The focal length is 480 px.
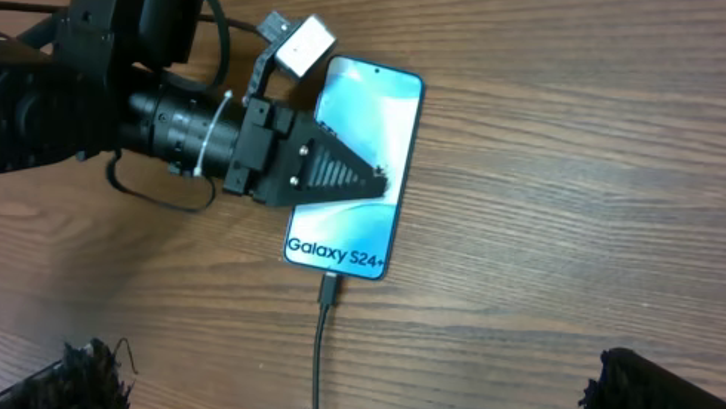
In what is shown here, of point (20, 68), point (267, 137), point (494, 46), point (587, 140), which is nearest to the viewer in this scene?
point (20, 68)

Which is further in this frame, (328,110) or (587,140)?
(328,110)

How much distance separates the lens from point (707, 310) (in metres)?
0.294

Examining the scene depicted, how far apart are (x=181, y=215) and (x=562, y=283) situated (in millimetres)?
311

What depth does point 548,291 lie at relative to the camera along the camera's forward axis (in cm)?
32.3

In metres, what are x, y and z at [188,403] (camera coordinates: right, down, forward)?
(-0.140, 0.161, 0.391)

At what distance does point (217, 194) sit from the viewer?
41.2cm

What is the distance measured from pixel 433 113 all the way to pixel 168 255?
25.5cm

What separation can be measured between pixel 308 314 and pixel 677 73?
0.312m

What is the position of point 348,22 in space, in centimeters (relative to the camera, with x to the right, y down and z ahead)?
(-1.2, -15.2, 39.9)

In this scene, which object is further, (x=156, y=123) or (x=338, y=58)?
(x=338, y=58)

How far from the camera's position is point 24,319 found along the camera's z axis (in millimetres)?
456

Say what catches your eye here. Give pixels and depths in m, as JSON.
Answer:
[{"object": "screen", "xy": [390, 120], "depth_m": 0.364}]

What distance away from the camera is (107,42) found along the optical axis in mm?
278

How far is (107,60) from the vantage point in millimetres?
280

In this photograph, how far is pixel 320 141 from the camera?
32.1 centimetres

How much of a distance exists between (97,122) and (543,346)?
31.2 cm

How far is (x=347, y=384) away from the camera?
0.354 m
